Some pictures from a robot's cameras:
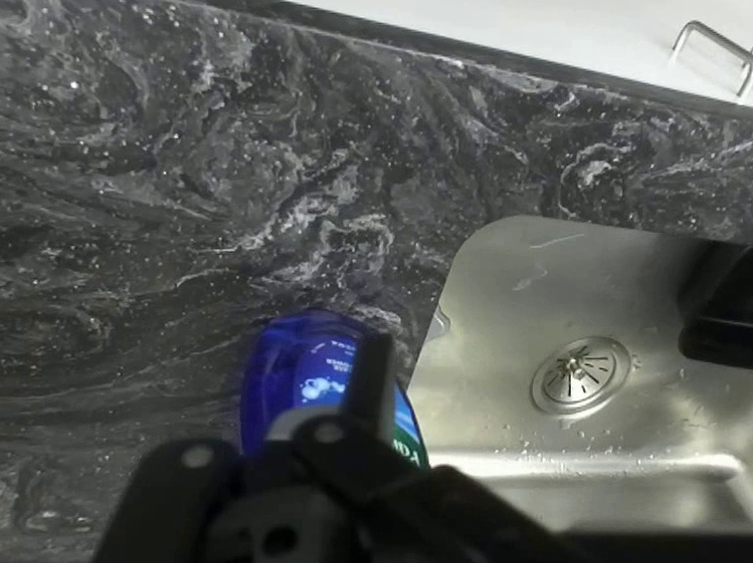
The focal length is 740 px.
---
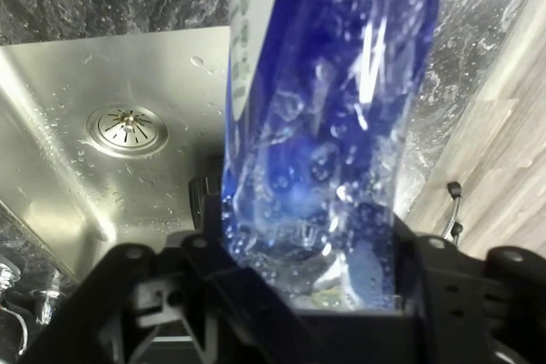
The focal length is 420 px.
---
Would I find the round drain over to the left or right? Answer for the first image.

Right

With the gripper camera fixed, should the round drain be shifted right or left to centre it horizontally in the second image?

Right

